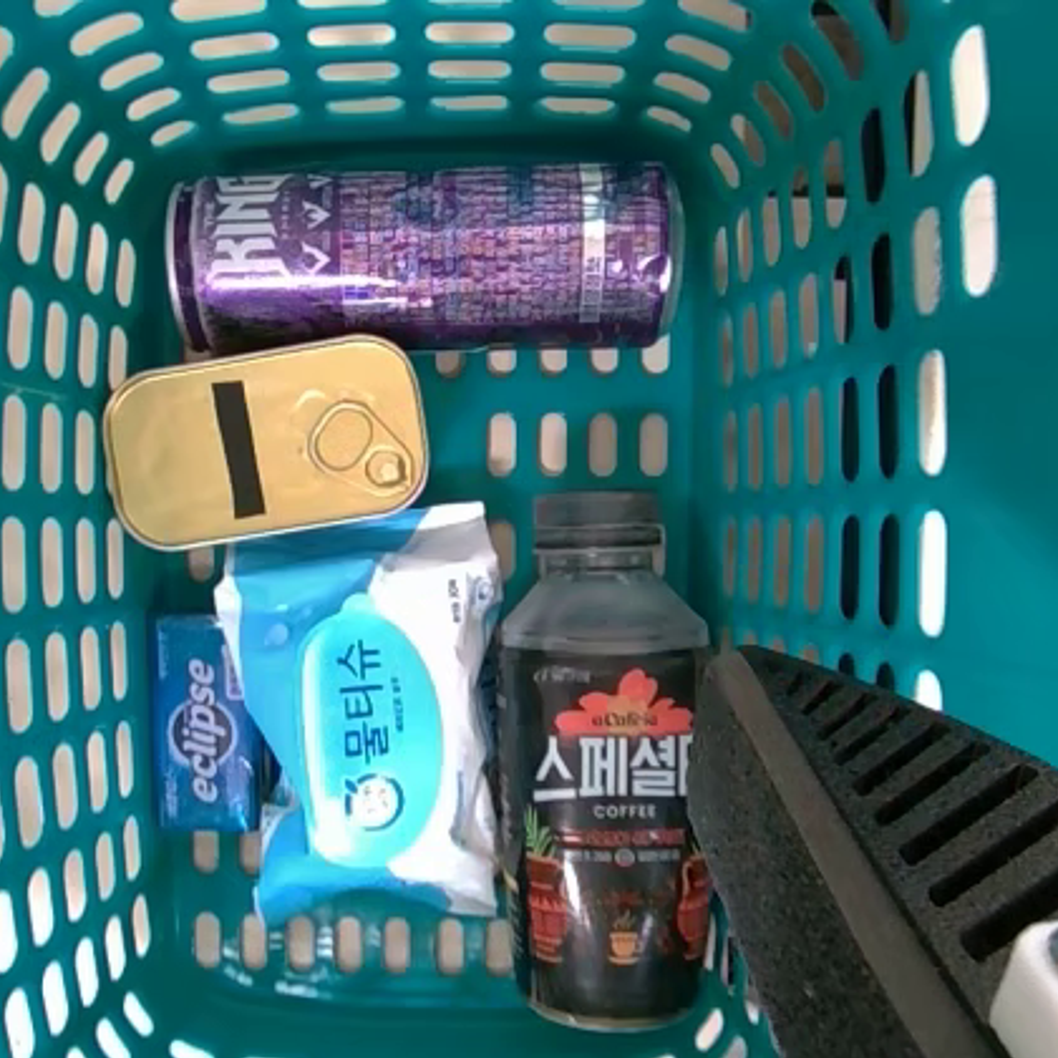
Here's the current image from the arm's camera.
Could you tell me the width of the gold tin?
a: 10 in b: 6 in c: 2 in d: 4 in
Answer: c
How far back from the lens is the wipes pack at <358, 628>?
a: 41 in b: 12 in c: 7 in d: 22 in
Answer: b
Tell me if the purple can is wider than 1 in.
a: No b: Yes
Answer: b
